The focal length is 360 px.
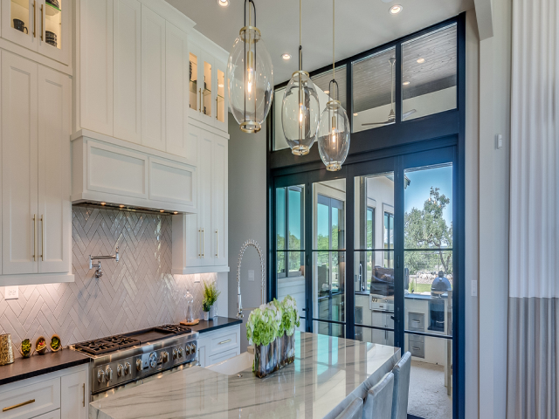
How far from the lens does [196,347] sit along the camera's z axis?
2.93 m

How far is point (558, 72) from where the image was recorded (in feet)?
7.98

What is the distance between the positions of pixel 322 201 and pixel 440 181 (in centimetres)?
120

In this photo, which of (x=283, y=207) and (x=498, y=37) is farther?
(x=283, y=207)

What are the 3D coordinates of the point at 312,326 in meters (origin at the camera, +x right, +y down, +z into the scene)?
(0.34, 1.22, 3.78)

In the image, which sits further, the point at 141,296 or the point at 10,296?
the point at 141,296

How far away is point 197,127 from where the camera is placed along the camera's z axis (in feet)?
11.0

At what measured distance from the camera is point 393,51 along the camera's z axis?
3330 millimetres

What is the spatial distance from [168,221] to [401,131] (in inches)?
88.3

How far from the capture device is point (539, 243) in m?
2.45

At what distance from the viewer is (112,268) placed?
112 inches

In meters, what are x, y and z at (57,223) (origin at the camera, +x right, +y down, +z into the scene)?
(-1.42, 0.09, 2.31)

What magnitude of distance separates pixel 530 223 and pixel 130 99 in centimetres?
298

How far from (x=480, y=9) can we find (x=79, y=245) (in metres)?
3.31

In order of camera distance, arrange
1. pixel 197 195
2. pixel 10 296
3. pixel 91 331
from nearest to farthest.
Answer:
1. pixel 10 296
2. pixel 91 331
3. pixel 197 195

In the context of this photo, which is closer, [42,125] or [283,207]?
[42,125]

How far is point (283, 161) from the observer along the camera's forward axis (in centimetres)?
401

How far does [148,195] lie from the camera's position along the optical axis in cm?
273

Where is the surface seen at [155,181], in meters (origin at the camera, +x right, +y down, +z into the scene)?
(-0.96, -0.22, 2.80)

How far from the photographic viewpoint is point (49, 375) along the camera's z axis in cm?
207

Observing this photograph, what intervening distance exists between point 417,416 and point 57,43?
3867 mm

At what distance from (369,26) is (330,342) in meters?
2.54

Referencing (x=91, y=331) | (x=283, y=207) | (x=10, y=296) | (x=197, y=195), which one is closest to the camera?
(x=10, y=296)
